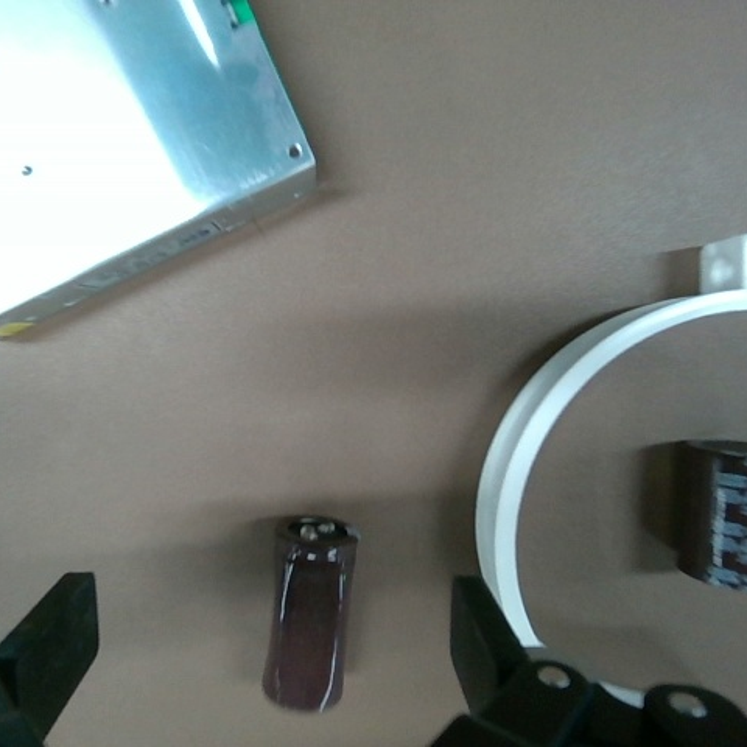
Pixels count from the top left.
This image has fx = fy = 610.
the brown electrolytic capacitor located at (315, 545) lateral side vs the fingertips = right
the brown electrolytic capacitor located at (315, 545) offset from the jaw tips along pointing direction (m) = 0.039
